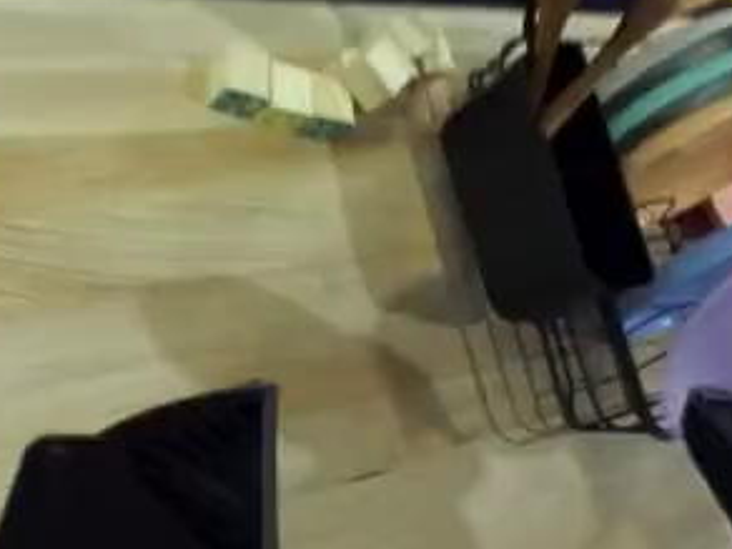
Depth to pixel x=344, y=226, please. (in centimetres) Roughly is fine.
Around 61 cm
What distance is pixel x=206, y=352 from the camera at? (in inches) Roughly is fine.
Around 21 in
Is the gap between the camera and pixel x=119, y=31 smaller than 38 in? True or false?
True
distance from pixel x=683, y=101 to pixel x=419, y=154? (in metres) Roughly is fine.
Around 0.17 m
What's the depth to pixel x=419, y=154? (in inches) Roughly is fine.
Around 26 in
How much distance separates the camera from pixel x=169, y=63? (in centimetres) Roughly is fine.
Around 56 cm
